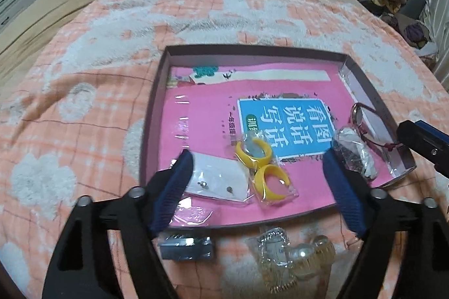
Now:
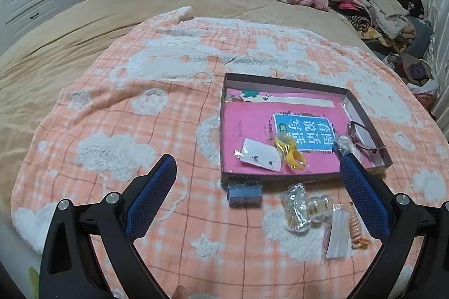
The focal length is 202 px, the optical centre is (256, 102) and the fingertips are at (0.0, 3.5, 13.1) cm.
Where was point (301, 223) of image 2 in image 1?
[281, 283]
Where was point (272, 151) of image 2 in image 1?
[232, 168]
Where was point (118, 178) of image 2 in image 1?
[46, 215]
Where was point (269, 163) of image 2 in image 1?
[228, 190]
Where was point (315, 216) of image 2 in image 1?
[302, 272]
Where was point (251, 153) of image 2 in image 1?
[196, 176]
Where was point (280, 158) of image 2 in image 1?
[245, 179]
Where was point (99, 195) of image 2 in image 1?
[35, 237]
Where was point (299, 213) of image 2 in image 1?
[277, 269]
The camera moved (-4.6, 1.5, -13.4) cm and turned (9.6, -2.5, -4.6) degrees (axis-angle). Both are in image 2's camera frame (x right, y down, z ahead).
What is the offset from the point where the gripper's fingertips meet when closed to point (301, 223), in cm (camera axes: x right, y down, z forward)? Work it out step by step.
In image 1: (281, 283)
Lens distortion: too large to triangulate
Depth by eye ≈ 22.1 cm
Right of the camera ≈ 5.7 cm
Down from the camera ≈ 15.6 cm
From the fingertips = (right, down, depth) − fingertips = (5.7, 15.6, 22.1) − (0.0, 3.5, 13.1) = (5.7, 12.1, 9.0) cm
Between the fingers? no
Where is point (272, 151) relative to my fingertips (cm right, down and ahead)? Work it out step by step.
In image 1: (232, 168)
Lens distortion: small
Corrected for the turn = (232, 168) rotated by (-9.6, 2.5, 4.6) degrees = (233, 206)
Shift in y = 206 − 151 = 55 px
Pixels from centre = 206 − 102 = 104 px
Depth = (focal length × move down − pixels from centre × move ahead) ÷ shift = (202 × 1.5 − 104 × (-13.4)) ÷ 55 = (303 − (-1393.6)) ÷ 55 = 1696.6 ÷ 55 = 30.8 cm
Right of the camera ≈ 2.4 cm
Down from the camera ≈ 7.7 cm
From the fingertips = (right, down, depth) − fingertips = (2.4, 7.7, 30.8) − (0.0, 3.5, 13.1) = (2.4, 4.2, 17.7) cm
Between the fingers? no
